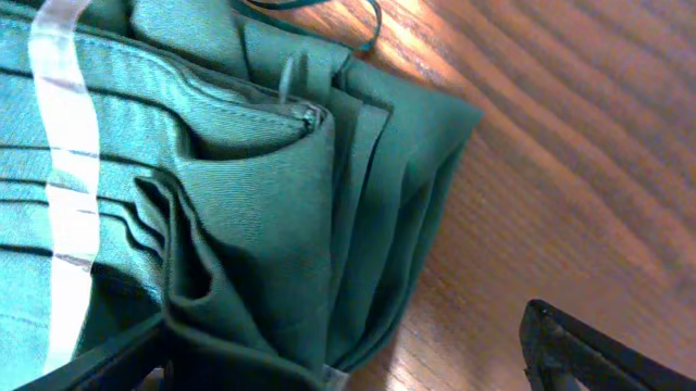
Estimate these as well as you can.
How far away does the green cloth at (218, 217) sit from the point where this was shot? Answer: Roughly 3.3 in.
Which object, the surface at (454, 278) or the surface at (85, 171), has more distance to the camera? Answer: The surface at (454, 278).
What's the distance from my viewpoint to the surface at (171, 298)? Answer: Roughly 3.1 in.
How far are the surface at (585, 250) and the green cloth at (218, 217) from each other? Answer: Roughly 4.5 in.
